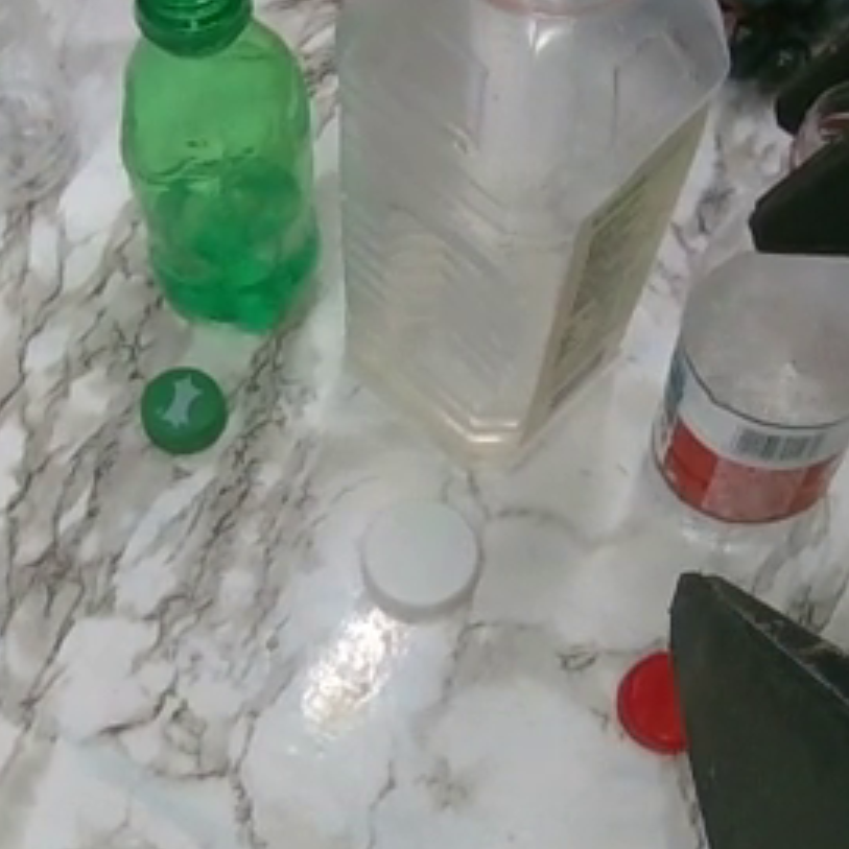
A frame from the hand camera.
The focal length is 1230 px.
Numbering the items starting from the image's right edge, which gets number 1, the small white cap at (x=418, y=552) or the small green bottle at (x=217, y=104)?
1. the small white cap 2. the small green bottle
1. the small white cap
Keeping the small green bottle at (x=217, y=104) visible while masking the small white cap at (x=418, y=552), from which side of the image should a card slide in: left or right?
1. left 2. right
2. right
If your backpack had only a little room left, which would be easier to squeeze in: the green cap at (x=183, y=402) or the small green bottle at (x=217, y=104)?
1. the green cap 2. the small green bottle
1. the green cap
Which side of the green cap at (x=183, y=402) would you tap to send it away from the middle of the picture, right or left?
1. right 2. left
1. right
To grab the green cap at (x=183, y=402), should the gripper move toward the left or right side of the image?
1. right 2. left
2. left
